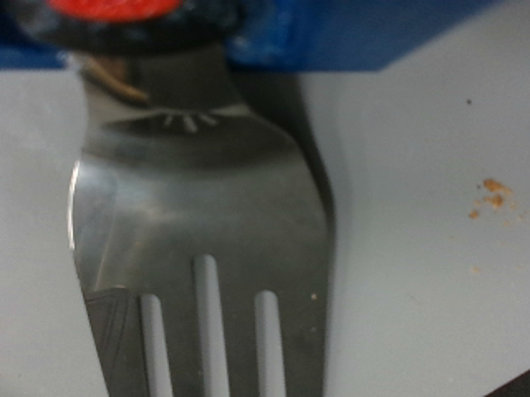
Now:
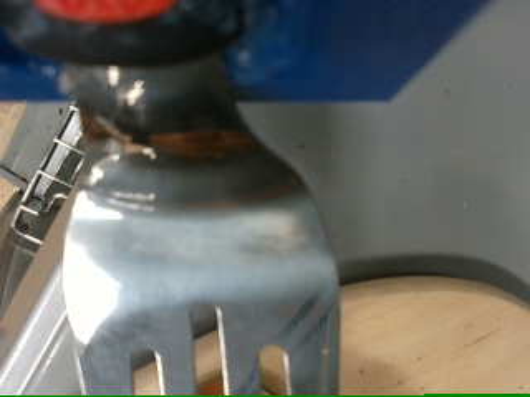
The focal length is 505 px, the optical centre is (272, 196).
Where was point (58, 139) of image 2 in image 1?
out of view
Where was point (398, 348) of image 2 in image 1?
out of view
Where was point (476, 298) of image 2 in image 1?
out of view
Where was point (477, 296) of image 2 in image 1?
out of view
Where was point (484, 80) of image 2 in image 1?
out of view
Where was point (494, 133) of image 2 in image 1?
out of view
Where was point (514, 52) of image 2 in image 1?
out of view
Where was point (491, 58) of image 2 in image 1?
out of view
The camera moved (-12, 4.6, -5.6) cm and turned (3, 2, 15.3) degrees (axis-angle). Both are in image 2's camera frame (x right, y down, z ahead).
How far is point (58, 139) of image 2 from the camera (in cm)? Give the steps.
Same point in image 1: out of view, so can't triangulate
Depth ≈ 25.0 cm
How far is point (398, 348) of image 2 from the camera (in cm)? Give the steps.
Same point in image 1: out of view, so can't triangulate
Depth ≈ 14.4 cm
